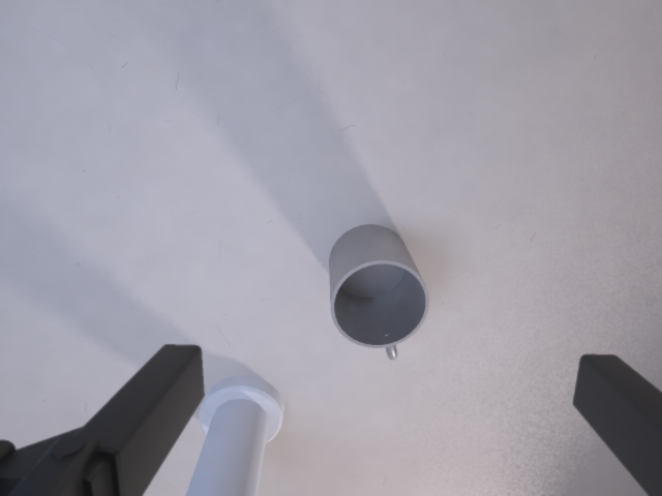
Prompt: What is the distance between the camera and the spot at pixel 73,308?
Response: Depth: 439 millimeters.

Prompt: How far off is the mug seen at 375,290 from whoever took this picture?
Response: Around 433 millimeters.

Prompt: For the spot at pixel 552,419 and the spot at pixel 163,147, whose distance to the camera is larger?
Response: The spot at pixel 552,419.

Prompt: distance camera the spot at pixel 345,50
Response: 354 millimeters, roughly.

